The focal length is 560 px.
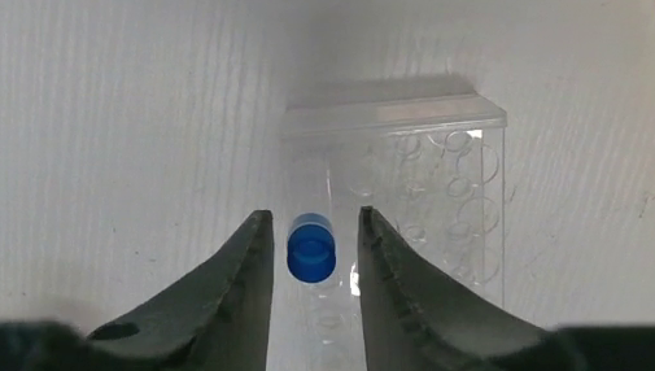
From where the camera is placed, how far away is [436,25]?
208 mm

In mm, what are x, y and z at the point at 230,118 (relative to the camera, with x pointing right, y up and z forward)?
(-38, 26, 218)

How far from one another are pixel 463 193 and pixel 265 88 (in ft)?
0.296

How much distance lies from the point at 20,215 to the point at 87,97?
60 mm

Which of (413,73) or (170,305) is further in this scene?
(413,73)

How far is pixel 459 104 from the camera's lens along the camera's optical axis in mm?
217

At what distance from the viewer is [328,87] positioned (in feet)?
0.705

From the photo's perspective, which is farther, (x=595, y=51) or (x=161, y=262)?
(x=161, y=262)

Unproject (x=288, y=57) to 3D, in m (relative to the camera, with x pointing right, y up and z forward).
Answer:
(-0.015, 0.049, 0.211)

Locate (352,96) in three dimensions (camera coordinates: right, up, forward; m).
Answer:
(0.010, 0.035, 0.216)

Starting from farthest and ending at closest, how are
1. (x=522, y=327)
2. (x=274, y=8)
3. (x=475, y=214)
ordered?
1. (x=475, y=214)
2. (x=274, y=8)
3. (x=522, y=327)

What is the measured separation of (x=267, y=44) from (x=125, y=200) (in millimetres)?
87

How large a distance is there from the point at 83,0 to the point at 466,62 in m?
0.146

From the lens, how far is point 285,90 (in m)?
0.215

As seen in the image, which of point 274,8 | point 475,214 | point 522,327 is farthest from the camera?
point 475,214

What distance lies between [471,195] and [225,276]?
152 millimetres

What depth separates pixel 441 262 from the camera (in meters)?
0.238

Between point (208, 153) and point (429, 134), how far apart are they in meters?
0.088

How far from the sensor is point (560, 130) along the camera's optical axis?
0.221 metres

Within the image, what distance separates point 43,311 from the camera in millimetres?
245

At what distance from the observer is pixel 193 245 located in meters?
0.235

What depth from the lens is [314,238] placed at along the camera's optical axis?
0.466ft
